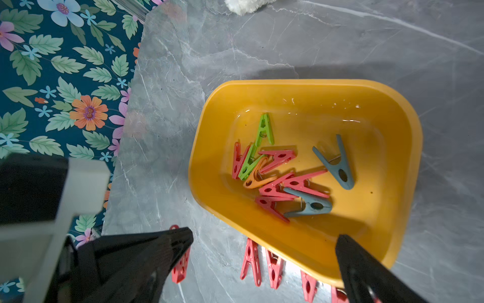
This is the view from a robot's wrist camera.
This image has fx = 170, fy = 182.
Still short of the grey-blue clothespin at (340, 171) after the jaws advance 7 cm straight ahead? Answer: Yes.
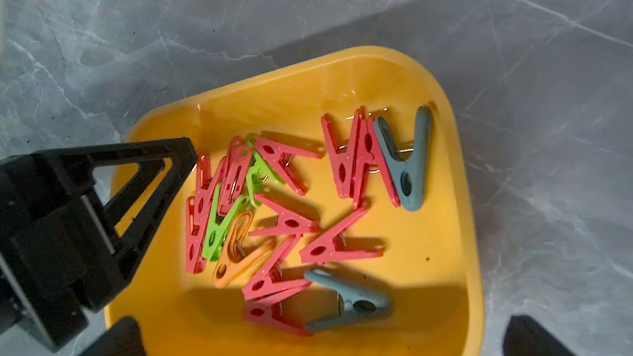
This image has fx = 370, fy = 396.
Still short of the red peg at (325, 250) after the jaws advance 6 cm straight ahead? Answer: Yes.
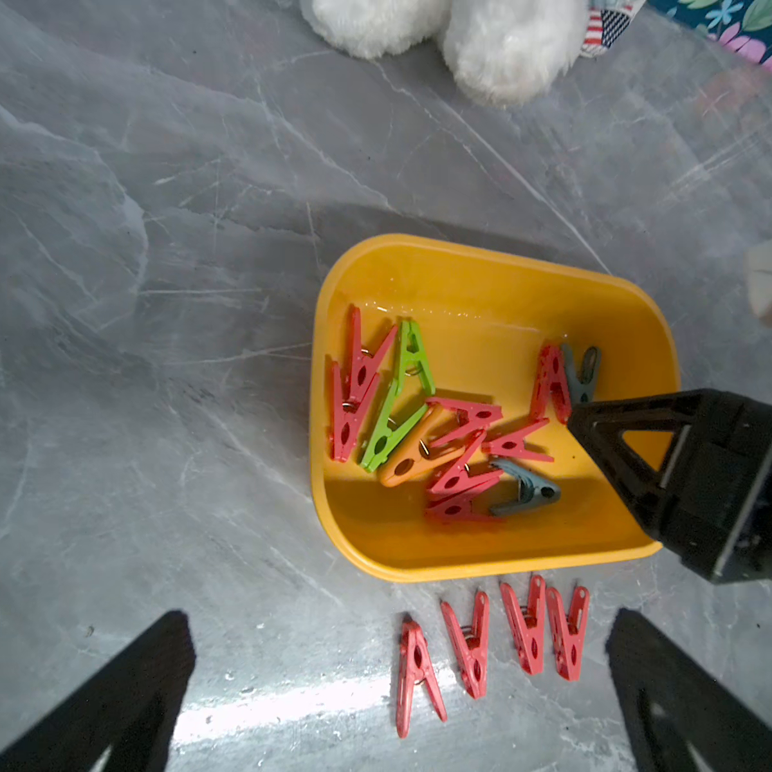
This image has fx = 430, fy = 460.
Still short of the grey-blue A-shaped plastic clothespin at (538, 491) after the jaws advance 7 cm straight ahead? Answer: Yes.
